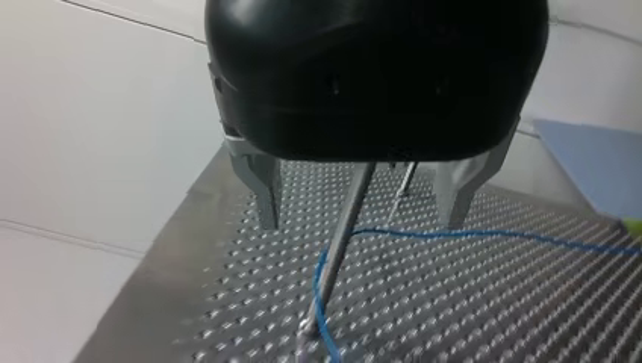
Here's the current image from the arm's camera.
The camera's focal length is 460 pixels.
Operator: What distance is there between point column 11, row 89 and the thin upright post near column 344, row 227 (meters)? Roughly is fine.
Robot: approximately 1.3 m
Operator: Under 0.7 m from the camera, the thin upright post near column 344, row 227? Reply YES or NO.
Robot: YES
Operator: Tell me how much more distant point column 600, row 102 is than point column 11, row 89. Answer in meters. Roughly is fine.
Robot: approximately 0.2 m
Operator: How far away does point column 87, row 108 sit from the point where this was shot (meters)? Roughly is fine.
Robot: approximately 1.2 m
